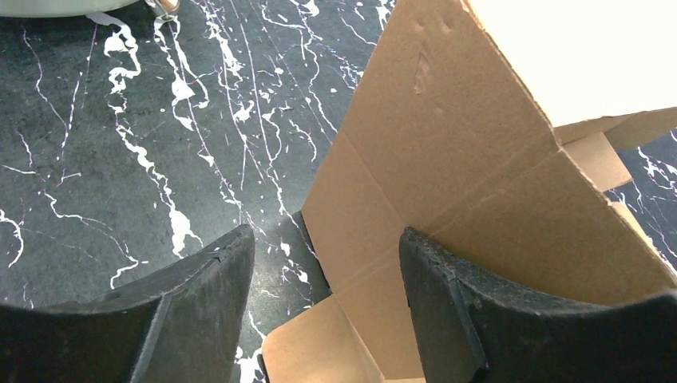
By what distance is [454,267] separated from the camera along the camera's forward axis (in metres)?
0.099

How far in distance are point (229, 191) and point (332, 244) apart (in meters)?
0.082

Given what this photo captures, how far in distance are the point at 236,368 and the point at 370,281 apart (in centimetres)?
9.2

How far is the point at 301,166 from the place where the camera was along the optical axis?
0.259m

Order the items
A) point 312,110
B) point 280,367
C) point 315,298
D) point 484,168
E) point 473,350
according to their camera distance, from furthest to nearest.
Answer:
1. point 312,110
2. point 315,298
3. point 280,367
4. point 484,168
5. point 473,350

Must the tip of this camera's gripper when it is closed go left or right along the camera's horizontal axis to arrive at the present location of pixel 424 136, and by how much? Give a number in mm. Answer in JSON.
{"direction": "right", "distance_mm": 34}

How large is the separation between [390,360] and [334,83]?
222 millimetres

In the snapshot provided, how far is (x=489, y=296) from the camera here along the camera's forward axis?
0.250 feet

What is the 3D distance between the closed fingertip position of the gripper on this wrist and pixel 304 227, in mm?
93

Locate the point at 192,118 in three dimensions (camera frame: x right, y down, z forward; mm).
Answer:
(-102, -56, 250)

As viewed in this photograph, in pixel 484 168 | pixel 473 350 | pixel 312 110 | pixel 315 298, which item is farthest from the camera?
pixel 312 110

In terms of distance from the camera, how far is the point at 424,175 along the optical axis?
12.4cm

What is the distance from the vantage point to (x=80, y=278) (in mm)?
191

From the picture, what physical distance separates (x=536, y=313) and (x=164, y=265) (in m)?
0.203

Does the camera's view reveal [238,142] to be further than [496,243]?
Yes

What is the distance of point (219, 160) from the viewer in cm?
24.3

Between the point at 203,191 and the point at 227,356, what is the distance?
139 millimetres

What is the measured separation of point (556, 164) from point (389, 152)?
0.202 ft

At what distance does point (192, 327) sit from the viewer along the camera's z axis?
0.283 feet

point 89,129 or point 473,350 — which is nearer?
point 473,350

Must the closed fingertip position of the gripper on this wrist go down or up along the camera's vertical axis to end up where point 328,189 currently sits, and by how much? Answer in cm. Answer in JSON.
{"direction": "up", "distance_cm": 2.1}

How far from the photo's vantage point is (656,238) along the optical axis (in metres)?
0.337

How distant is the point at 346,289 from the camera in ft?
0.687

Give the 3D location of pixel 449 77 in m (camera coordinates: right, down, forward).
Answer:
(0.035, -0.035, 0.102)

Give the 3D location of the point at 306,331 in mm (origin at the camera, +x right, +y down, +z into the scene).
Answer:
(-16, 84, 212)

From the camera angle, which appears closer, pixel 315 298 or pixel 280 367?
pixel 280 367

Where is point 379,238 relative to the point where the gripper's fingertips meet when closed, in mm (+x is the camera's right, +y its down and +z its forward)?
(24, 3, 12)
